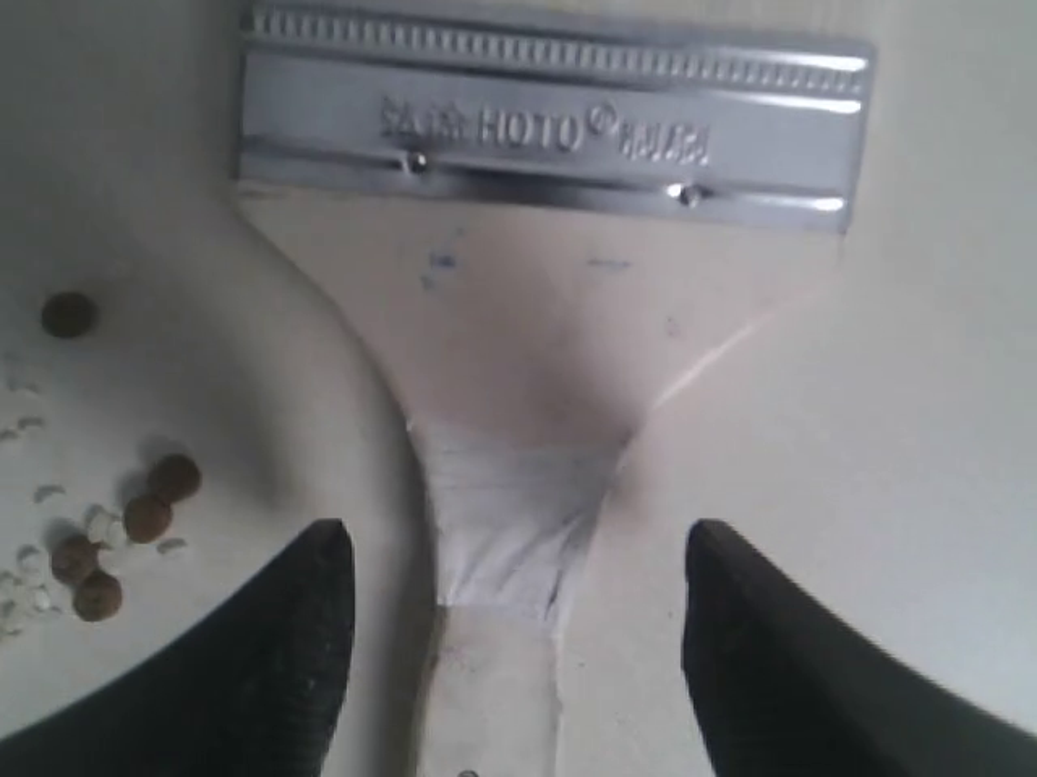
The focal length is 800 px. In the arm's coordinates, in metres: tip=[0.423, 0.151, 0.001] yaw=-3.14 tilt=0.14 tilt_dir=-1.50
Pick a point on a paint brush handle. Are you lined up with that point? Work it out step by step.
Paint brush handle: at (491, 692)
Going straight down, the gripper lands at: (512, 529)
Offset right in the image ≈ -0.003 m
Offset up in the image ≈ -0.029 m
Image right, in the arm's axes = (cos(yaw), sin(yaw)) = (cos(-3.14), sin(-3.14)) = (-1.000, -0.002)
Image up, in the arm's axes = (-sin(yaw), cos(yaw)) = (0.002, -1.000)
Move = offset right × image right + offset up × image up = -0.003 × (-1.000, -0.002) + (-0.029) × (0.002, -1.000) = (0.003, 0.029) m
Target = tip + move = (0.423, 0.151) + (0.003, 0.029) = (0.426, 0.180) m
Distance to move = √(0.003² + 0.029²) = 0.029 m
Lined up (within 0.02 m)? 0.029 ≥ 0.02, so no
